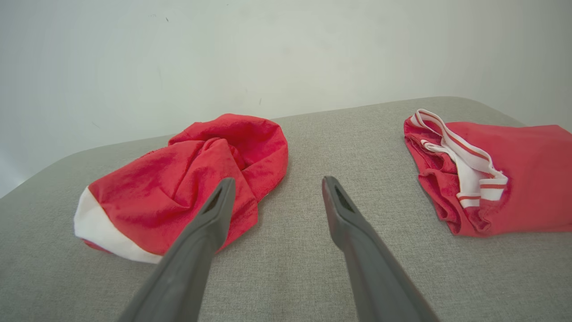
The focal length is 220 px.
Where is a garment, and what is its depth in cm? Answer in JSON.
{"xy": [141, 202], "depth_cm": 17.6}
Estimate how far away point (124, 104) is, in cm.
66.8
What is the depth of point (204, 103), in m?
0.650
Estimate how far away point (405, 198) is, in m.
0.227
